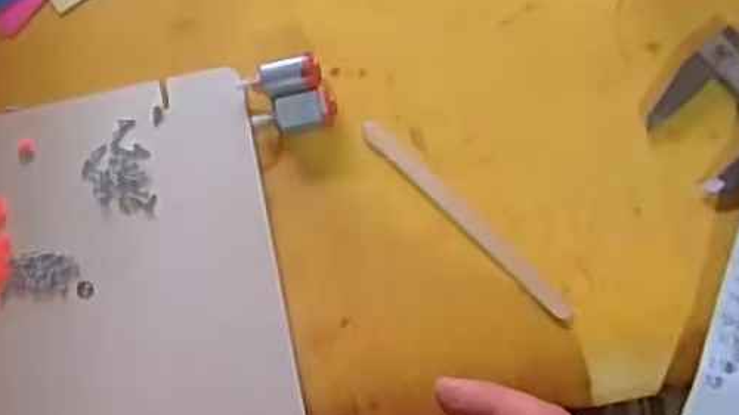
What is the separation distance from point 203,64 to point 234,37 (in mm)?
19

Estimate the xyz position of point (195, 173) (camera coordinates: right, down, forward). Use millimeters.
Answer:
(-81, -16, 411)

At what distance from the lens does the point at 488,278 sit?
41.0cm

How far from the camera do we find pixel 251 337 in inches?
15.98

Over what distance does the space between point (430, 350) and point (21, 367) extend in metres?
0.187

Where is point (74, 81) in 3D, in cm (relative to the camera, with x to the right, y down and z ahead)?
(-14.2, -6.0, 42.2)

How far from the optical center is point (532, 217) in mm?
414

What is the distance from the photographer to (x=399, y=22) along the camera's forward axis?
42.3 centimetres

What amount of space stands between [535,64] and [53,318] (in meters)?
0.250

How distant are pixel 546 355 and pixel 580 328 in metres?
0.019

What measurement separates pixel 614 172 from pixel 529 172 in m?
0.037

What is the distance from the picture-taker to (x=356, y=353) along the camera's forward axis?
407 mm

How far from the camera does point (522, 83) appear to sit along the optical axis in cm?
41.9

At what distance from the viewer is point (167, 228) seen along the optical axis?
1.346 feet

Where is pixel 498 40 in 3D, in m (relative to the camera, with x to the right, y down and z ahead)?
(0.058, -0.077, 0.422)

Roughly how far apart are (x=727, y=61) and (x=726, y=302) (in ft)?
0.346

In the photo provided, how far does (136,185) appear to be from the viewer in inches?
16.20

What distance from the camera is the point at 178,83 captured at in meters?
0.416
